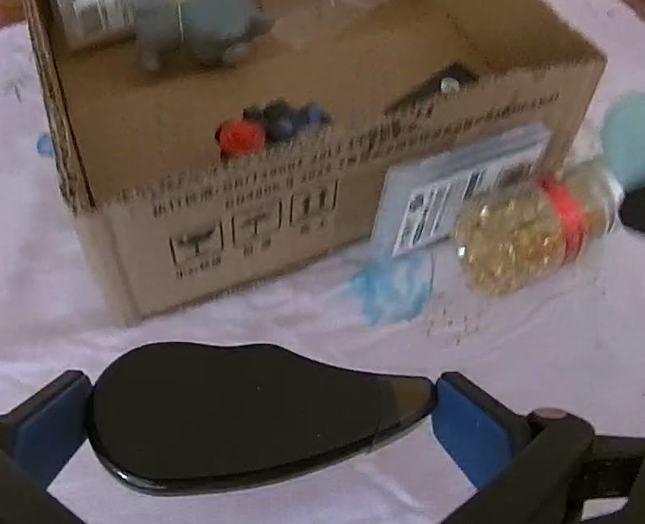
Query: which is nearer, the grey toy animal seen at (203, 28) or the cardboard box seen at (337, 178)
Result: the cardboard box
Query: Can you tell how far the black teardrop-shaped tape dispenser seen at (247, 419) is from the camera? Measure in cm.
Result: about 13 cm
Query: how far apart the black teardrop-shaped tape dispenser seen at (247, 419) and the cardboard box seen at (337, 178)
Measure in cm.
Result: about 12 cm
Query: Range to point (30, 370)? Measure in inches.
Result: about 9 in
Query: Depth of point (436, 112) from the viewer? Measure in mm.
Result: about 226 mm
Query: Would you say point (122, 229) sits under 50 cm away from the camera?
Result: yes
